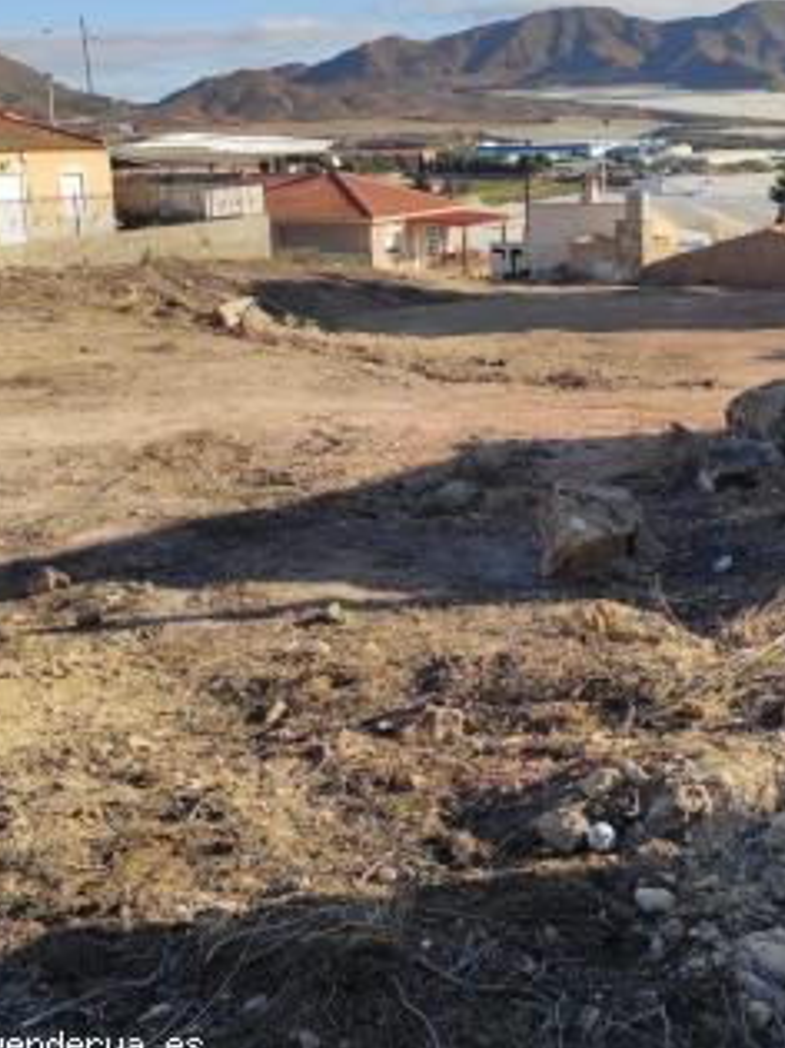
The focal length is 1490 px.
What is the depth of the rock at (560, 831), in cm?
462.1
